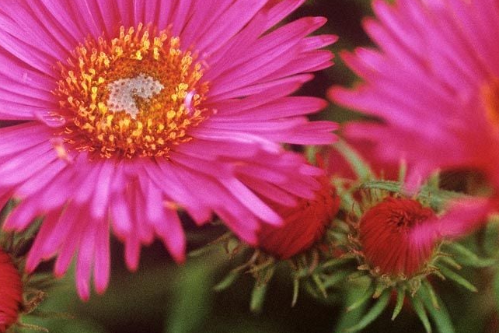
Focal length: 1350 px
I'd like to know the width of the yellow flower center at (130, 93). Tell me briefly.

1.4 cm wide.

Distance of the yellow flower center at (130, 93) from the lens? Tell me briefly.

15.0 cm or so.

